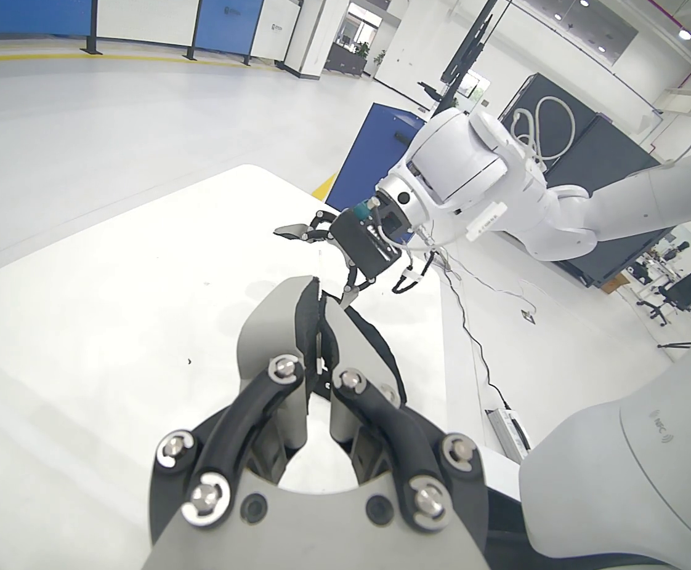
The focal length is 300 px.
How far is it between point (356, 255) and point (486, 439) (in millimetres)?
1413

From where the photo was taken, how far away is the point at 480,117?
33.8 centimetres

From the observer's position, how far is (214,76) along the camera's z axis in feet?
11.434

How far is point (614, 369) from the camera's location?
2657mm

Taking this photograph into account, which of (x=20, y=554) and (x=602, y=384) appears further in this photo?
(x=602, y=384)

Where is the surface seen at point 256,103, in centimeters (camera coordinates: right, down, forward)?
(-103.8, -212.7, 342.3)

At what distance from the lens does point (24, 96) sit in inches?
60.19

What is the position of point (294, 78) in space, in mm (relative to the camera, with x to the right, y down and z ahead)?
(-940, -3803, 5436)

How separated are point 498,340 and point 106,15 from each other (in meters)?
4.336

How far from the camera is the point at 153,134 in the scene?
74.86 inches

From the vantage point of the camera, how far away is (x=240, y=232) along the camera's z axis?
54.1cm

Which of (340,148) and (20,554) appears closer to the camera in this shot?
(20,554)

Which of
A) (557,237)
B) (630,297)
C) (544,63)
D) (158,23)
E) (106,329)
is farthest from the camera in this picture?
(544,63)

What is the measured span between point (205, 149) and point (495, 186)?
2.267m

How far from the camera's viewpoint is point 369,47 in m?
6.250

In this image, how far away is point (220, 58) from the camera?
4321 millimetres

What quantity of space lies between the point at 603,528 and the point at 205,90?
156.98 inches

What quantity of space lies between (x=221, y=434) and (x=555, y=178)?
4.512 meters

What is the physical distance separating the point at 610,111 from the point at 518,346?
5.868 meters

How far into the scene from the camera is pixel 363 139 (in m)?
1.165

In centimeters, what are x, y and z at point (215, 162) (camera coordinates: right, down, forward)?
(-90.8, -86.1, 202.2)

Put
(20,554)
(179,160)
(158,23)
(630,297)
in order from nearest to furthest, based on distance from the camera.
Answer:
1. (20,554)
2. (179,160)
3. (158,23)
4. (630,297)

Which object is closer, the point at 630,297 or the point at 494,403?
the point at 494,403
